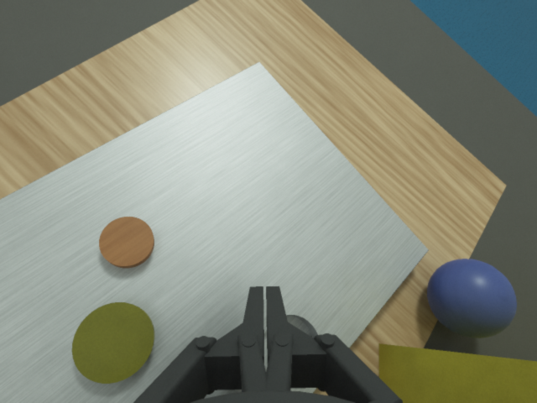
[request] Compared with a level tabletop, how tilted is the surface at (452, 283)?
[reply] ~65°
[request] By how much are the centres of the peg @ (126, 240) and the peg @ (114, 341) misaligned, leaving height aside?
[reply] ~4.2 centimetres
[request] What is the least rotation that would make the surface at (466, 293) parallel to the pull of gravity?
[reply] ~40°
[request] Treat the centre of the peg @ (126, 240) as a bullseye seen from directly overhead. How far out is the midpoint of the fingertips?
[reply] ~6.6 centimetres
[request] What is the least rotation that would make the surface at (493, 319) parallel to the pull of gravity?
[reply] ~53°
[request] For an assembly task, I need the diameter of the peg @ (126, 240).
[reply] ~2.3 centimetres
